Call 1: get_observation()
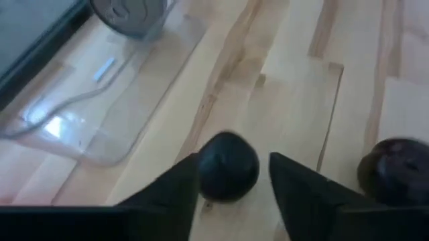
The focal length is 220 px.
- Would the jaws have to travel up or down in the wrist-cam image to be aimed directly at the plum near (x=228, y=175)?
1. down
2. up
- 1. down
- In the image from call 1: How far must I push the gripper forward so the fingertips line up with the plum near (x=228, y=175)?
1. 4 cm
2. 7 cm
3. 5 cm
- 1. 4 cm
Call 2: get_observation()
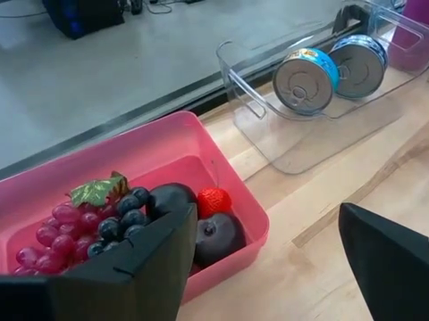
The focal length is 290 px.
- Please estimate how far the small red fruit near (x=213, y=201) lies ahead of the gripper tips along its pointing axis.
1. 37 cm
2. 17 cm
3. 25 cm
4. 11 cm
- 2. 17 cm
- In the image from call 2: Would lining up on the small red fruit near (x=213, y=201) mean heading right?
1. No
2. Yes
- 1. No
